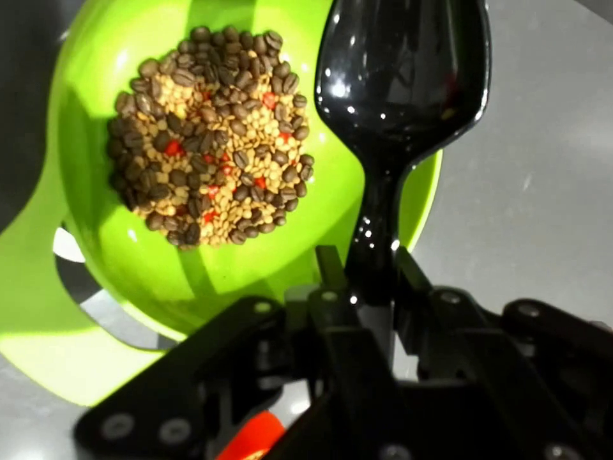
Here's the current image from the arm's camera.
Prompt: Check which of the black spoon at pixel [398, 96] and the green bowl at pixel [331, 211] is farther from the camera.
Response: the green bowl

Prompt: Based on this photo, what's the distance between the green bowl at pixel [331, 211] and the black spoon at pixel [398, 96]?
Response: approx. 14.5 cm

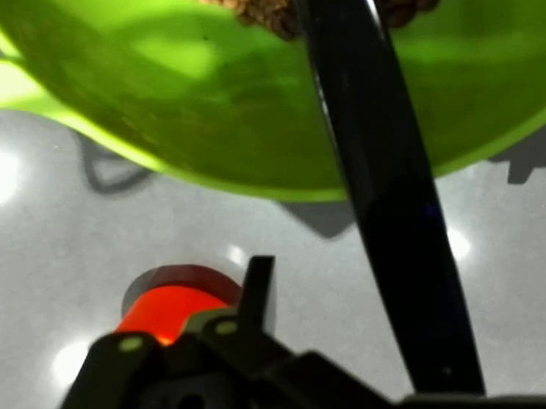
Prompt: Check which of the round lime-green plastic bowl at pixel [206, 127] and pixel [219, 295] is farther from the camera.
Response: pixel [219, 295]

Prompt: Based on this photo, what's the distance between pixel [292, 393] and the round lime-green plastic bowl at pixel [206, 127]?
Response: approx. 10.3 cm

